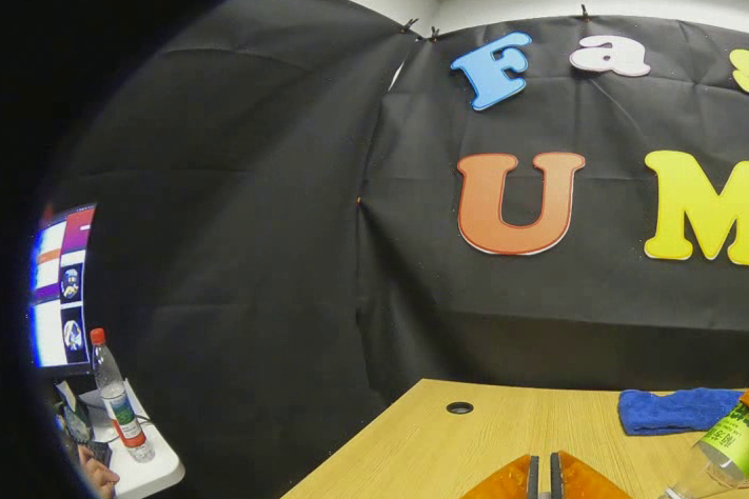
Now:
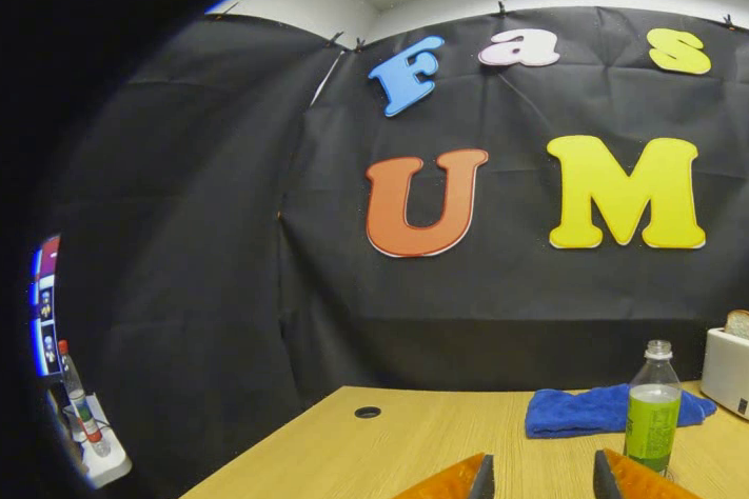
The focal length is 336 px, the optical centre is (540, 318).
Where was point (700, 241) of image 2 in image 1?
out of view
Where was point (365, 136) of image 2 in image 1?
[451, 128]
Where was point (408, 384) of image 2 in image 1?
[491, 380]
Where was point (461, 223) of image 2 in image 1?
[559, 226]
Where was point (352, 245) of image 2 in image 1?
[441, 238]
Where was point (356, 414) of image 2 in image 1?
[448, 409]
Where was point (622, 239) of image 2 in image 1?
[709, 254]
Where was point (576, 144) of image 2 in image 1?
[672, 160]
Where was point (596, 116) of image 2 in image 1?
[688, 133]
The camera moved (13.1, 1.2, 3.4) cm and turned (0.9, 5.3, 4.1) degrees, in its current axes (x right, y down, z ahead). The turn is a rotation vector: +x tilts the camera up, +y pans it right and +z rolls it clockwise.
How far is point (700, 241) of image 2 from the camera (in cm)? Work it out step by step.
Same point in image 1: out of view, so can't triangulate
Estimated depth ≈ 65.3 cm
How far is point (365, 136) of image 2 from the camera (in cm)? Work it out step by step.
Same point in image 1: (451, 128)
Lens distortion: too large to triangulate
Estimated depth ≈ 70.9 cm
